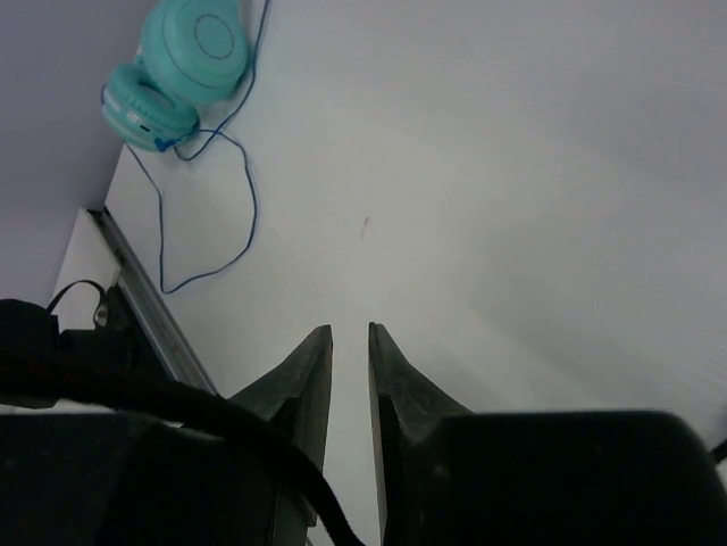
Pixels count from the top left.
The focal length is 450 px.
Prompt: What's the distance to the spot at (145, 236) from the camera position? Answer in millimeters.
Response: 492 mm

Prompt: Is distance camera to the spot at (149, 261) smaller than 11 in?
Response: Nope

